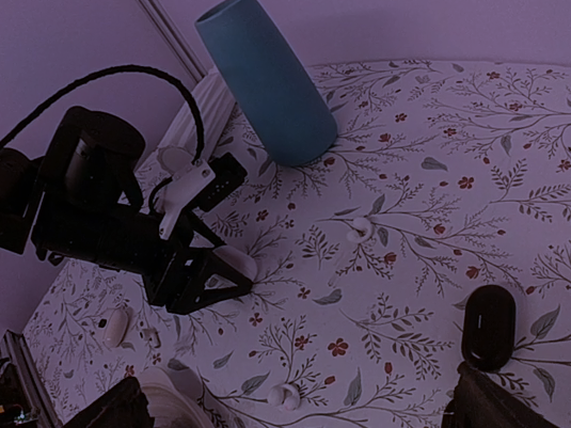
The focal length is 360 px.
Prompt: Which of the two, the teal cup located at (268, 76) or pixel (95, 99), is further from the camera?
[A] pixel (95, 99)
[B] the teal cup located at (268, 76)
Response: A

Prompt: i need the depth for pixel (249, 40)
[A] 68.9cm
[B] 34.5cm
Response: B

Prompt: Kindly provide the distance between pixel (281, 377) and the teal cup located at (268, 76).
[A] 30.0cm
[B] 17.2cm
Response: A

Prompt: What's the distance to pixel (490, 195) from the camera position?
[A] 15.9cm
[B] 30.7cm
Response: B

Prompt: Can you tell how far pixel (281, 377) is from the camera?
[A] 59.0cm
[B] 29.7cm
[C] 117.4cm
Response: B

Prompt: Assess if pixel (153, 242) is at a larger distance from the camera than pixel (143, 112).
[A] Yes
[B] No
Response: B

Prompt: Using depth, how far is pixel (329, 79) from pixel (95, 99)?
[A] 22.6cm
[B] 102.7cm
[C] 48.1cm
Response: C

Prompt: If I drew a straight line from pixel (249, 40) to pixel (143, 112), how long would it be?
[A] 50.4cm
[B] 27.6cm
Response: A

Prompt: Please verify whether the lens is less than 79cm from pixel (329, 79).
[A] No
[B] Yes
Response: B

